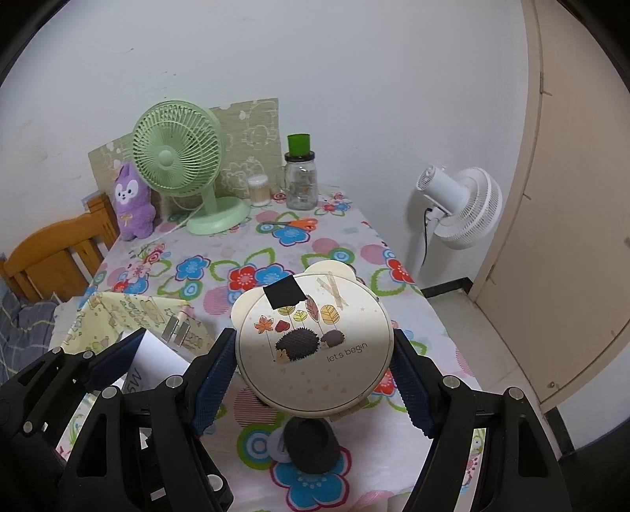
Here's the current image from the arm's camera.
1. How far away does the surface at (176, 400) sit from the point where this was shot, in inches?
roughly 2.5 in
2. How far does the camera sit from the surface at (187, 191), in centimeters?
roughly 45.0 cm
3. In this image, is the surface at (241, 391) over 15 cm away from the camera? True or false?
true
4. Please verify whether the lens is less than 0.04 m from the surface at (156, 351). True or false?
false
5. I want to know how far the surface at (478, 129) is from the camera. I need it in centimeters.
roughly 65.1 cm
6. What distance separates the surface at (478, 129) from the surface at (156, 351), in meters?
roughly 1.071 m
